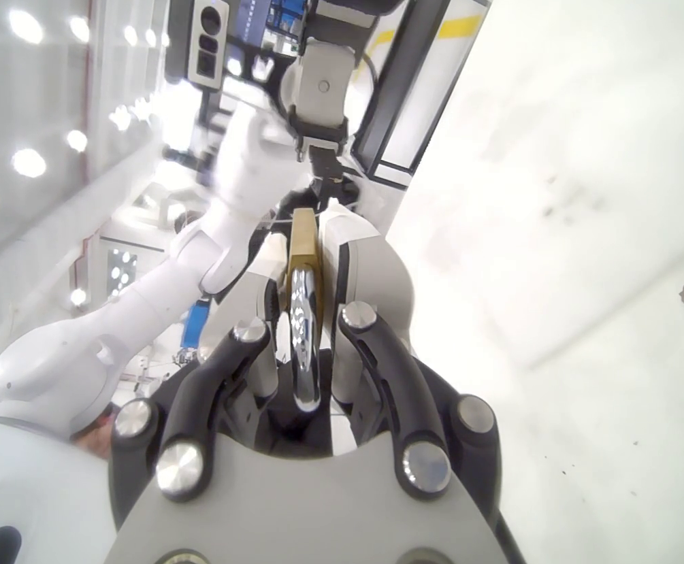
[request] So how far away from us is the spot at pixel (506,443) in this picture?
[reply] about 33.0 cm
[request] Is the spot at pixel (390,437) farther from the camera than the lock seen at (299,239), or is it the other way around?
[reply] the lock seen at (299,239)
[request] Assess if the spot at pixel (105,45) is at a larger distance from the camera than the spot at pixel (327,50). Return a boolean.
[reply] true
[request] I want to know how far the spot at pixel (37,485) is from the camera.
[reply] about 24.9 cm
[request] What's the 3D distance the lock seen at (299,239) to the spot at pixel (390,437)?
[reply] about 6.3 cm
